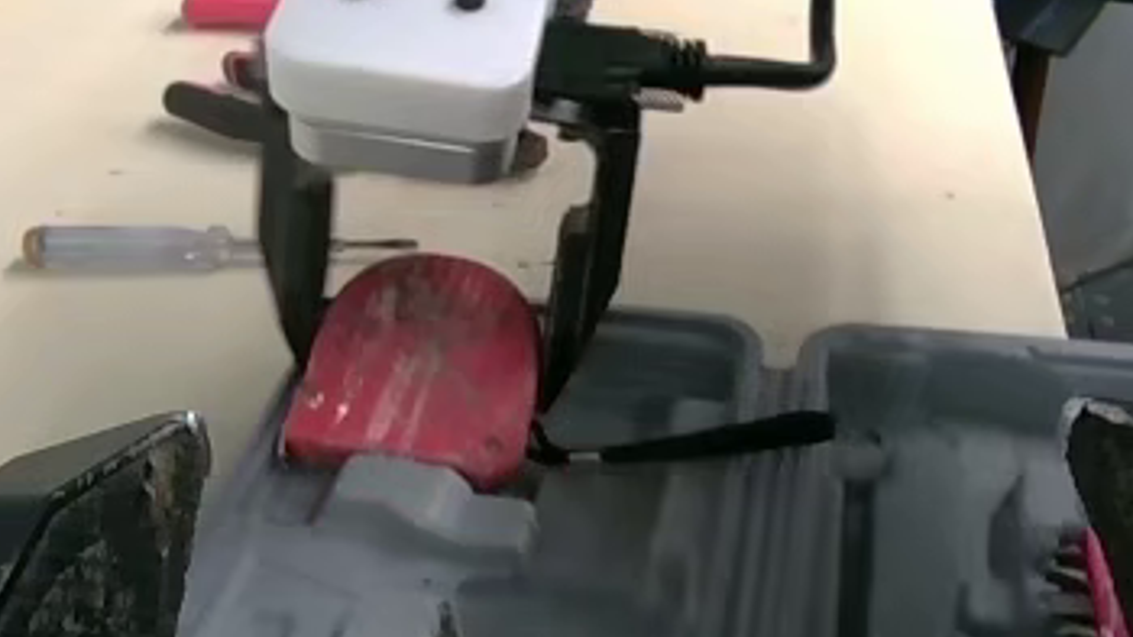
**Question:** The tape measure less wide than 1.3 inches? Return a boolean.
**Answer:** False

**Question:** Of the tool case and the tape measure, which has the smaller depth? Answer in a sentence.
**Answer:** The nearer one is the tool case.

